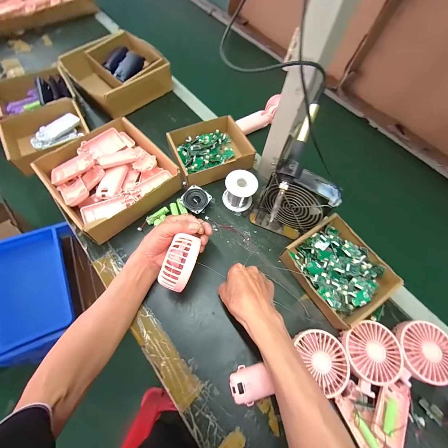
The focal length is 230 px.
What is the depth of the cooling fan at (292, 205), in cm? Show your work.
Opposite edges: (273, 172), (340, 204)
Physical span ≈ 14.3 cm
Apparent span = √((340 - 273)² + (204 - 172)²) = 74 px
Depth = focal length × physical span / apparent span = 230 × 14.3 / 74 = 44.4 cm
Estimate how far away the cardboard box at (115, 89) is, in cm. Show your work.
Opposite edges: (83, 90), (158, 51)
Physical span ≈ 23.2 cm
Apparent span = √((158 - 83)² + (90 - 51)²) = 85 px
Depth = focal length × physical span / apparent span = 230 × 23.2 / 85 = 62.8 cm
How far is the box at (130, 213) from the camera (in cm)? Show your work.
Opposite edges: (63, 210), (156, 145)
Physical span ≈ 23.8 cm
Apparent span = √((156 - 63)² + (210 - 145)²) = 113 px
Depth = focal length × physical span / apparent span = 230 × 23.8 / 113 = 48.4 cm
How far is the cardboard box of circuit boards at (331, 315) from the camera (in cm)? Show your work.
Opposite edges: (309, 230), (375, 311)
Physical span ≈ 19.5 cm
Apparent span = √((375 - 309)² + (311 - 230)²) = 104 px
Depth = focal length × physical span / apparent span = 230 × 19.5 / 104 = 43.1 cm
